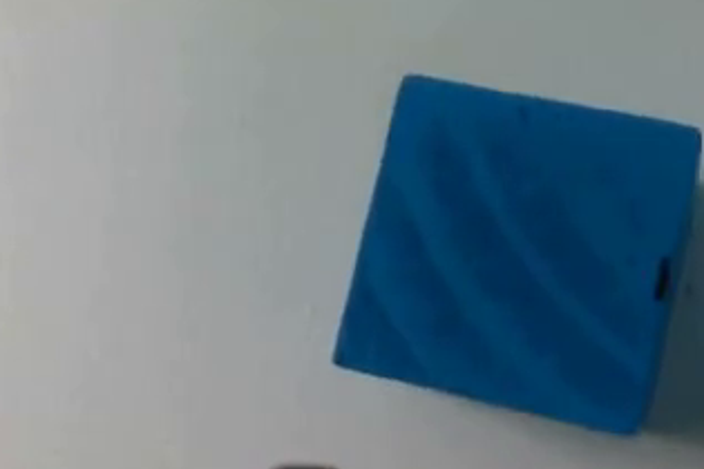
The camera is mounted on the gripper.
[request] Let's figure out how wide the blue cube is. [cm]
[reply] ~5.0 centimetres
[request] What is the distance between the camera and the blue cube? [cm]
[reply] ~21.6 centimetres
